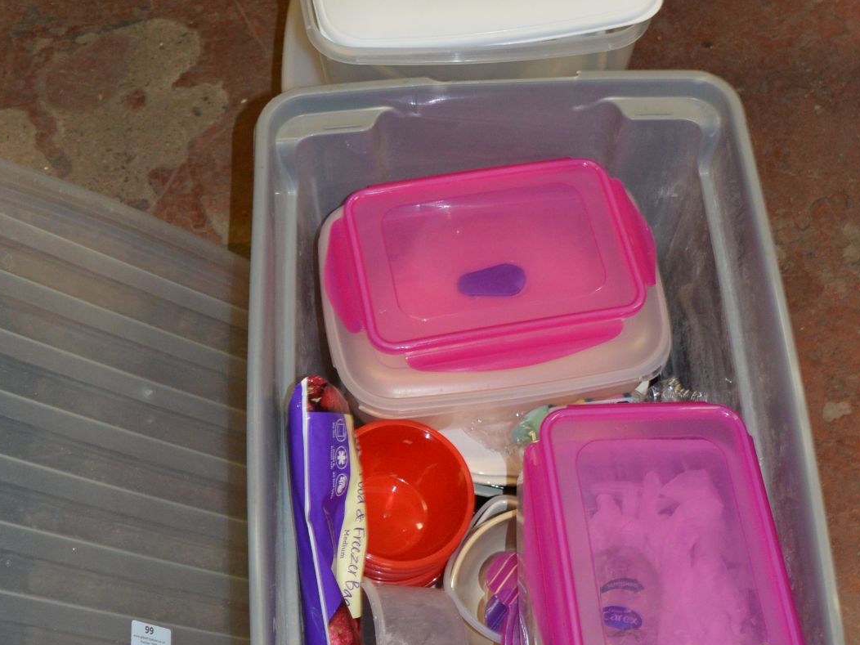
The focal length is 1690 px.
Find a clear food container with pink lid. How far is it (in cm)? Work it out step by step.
Location: (492, 297)
Opposite edges: (325, 316), (658, 282)
Size in the image = √((658 - 325)² + (316 - 282)²) = 335 px
Actual size ≈ 25.0 cm
Distance from the camera = focal length · actual size / size in the image = 1690 · 25.0 / 335 = 126.1 cm
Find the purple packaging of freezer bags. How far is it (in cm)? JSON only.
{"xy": [329, 574], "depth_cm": 112.2}
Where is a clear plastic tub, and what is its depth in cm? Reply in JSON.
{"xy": [707, 356], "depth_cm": 127.7}
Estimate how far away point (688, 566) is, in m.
1.136
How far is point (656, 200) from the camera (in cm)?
133.9
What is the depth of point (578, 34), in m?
1.274
